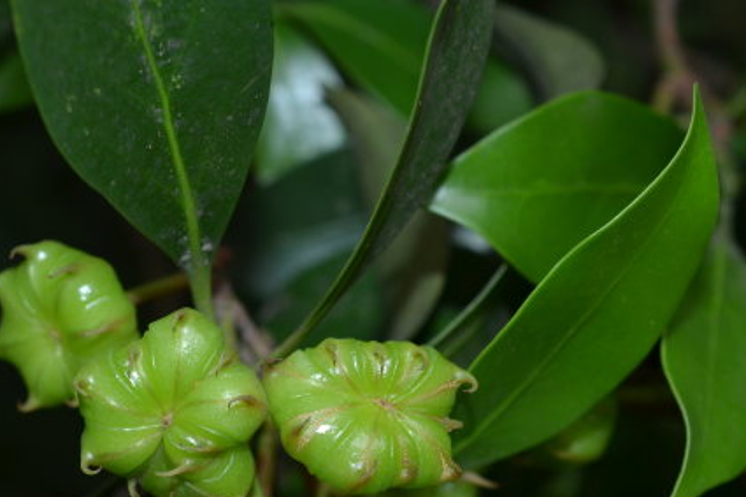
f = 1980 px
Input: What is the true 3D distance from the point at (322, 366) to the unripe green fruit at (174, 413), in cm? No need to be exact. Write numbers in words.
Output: two centimetres
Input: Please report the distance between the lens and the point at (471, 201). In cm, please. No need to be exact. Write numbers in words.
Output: twenty-four centimetres
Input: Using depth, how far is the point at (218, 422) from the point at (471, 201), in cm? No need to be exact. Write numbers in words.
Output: five centimetres
